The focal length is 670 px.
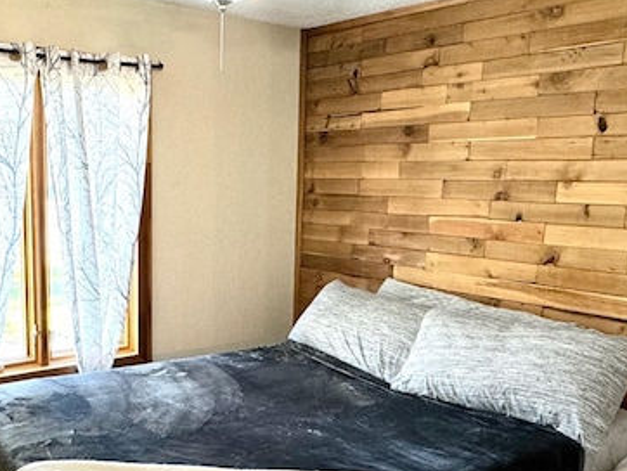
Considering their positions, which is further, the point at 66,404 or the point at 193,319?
the point at 193,319

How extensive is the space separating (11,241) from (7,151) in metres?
0.36

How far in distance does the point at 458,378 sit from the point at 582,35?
138cm

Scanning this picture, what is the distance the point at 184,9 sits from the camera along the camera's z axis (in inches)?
126

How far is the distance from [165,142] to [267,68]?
75cm

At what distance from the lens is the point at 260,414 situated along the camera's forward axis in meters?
2.26

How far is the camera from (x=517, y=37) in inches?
115

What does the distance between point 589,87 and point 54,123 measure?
2.10 metres

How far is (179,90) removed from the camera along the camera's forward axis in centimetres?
321

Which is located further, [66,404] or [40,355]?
[40,355]

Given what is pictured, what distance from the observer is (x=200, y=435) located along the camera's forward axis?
2046 mm

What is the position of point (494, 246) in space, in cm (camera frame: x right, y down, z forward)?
(76, 6, 301)

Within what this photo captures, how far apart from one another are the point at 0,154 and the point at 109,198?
1.63 ft

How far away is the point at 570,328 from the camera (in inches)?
98.7

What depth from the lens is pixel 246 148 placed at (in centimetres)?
352

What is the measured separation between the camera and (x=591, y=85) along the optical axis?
8.91 feet

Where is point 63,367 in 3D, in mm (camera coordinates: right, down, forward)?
(-1126, 595, 2888)

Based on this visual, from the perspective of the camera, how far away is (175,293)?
327 cm

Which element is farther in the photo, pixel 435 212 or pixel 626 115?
pixel 435 212

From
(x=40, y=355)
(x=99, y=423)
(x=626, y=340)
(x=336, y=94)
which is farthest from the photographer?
(x=336, y=94)

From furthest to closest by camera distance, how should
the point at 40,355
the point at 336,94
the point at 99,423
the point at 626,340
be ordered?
the point at 336,94 → the point at 40,355 → the point at 626,340 → the point at 99,423

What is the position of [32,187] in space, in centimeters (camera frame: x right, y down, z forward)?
(-122, -21, 281)

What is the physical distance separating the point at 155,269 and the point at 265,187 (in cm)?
80
